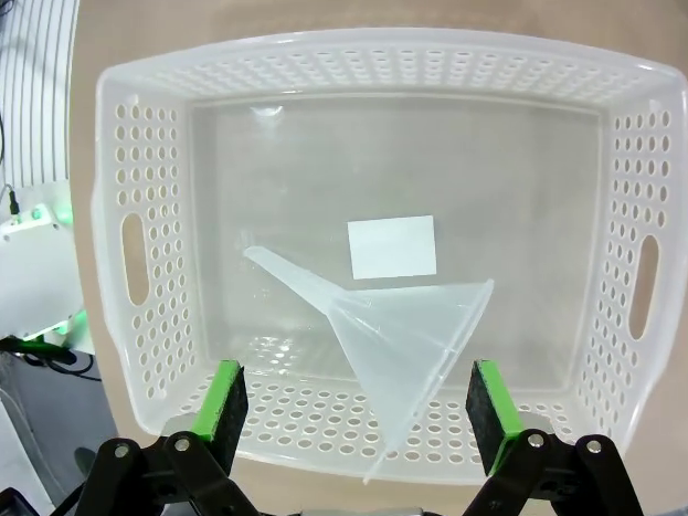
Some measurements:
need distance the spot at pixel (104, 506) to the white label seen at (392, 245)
Approx. 200 millimeters
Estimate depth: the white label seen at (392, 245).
Approx. 236 millimeters
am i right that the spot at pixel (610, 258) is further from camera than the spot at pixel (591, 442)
Yes
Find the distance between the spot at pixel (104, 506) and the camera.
Approx. 63 millimeters
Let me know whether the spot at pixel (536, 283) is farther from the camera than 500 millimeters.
No
